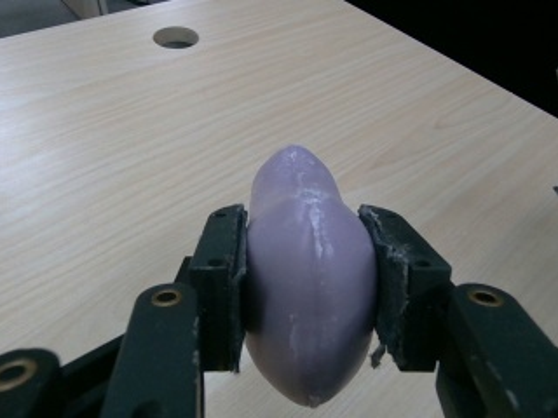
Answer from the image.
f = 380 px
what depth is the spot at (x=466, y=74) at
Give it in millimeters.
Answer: around 436 millimeters
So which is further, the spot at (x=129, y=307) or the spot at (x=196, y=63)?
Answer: the spot at (x=196, y=63)
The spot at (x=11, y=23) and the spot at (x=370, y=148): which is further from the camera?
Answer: the spot at (x=11, y=23)
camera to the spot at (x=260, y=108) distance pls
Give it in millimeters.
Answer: around 347 millimeters
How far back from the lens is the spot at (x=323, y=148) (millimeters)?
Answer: around 323 millimeters
